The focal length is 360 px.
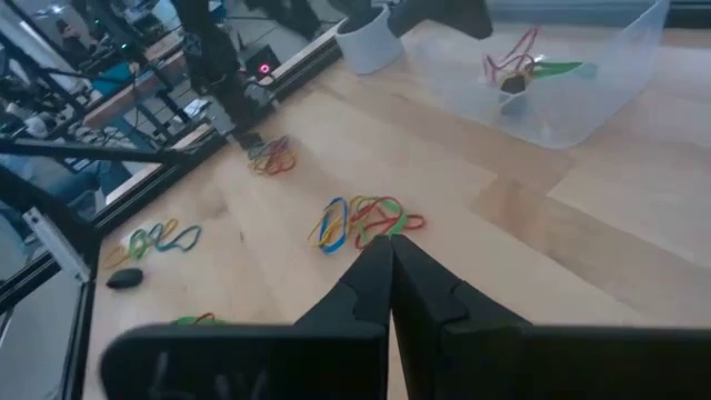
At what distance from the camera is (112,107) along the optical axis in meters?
1.743

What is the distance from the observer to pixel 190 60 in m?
0.601

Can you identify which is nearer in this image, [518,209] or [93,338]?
[518,209]

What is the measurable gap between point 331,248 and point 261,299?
87 mm

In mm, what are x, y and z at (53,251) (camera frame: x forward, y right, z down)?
(566, -472, 84)

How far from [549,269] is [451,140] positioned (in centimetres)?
19.0

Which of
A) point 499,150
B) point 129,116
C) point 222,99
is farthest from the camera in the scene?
point 129,116

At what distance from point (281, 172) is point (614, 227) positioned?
0.399m

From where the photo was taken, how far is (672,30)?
36.4cm

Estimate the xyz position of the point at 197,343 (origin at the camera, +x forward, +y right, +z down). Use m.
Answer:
(0.034, -0.015, 0.014)

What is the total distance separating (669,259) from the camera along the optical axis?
0.743ft

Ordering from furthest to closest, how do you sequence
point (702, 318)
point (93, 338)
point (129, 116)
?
point (129, 116), point (93, 338), point (702, 318)

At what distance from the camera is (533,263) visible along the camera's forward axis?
10.40 inches

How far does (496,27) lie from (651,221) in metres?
0.396

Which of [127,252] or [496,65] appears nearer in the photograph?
[496,65]

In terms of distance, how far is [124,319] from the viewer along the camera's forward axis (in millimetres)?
447

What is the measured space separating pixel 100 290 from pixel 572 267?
1.957 ft

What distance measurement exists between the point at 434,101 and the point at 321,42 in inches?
15.39

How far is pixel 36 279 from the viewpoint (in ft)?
2.057

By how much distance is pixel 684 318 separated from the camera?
20.3 centimetres

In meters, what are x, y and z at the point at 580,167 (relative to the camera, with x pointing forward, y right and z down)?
(0.303, 0.192, -0.027)

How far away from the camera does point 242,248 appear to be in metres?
0.438

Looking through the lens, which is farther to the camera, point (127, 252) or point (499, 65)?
point (127, 252)
